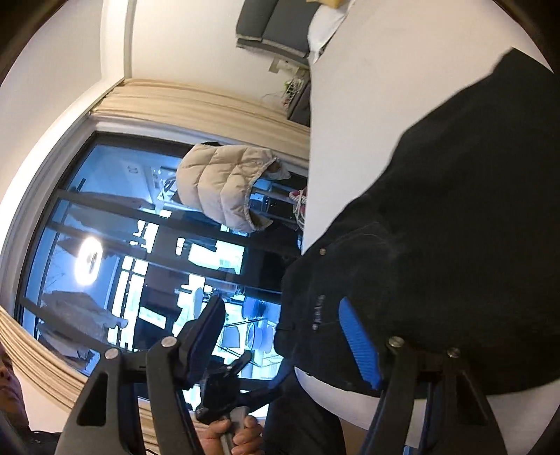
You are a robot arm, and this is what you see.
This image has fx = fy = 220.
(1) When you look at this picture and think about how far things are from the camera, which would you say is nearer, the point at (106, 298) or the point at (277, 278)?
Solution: point at (277, 278)
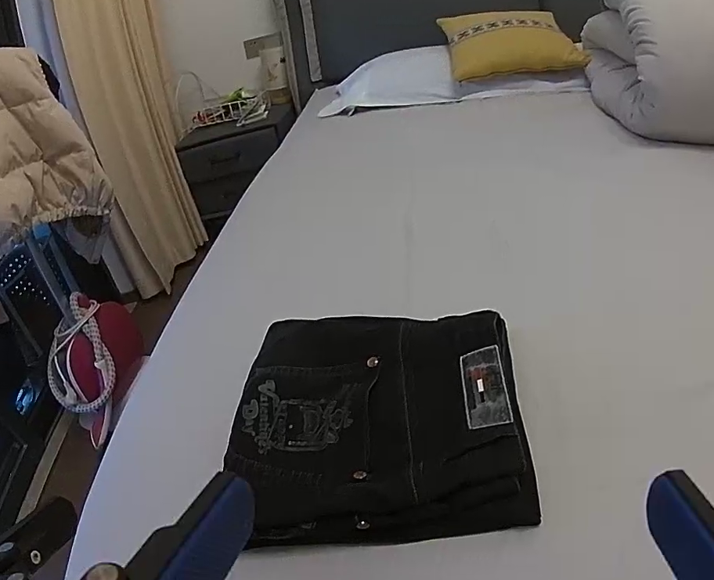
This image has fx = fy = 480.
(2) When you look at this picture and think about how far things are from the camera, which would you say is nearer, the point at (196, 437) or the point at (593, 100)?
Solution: point at (196, 437)
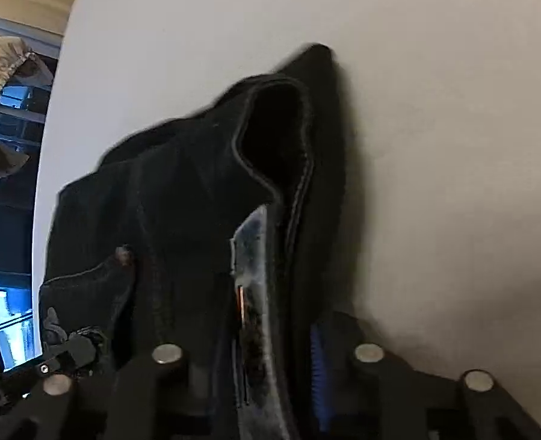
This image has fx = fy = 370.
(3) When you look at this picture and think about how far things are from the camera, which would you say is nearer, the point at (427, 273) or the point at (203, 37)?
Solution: point at (427, 273)
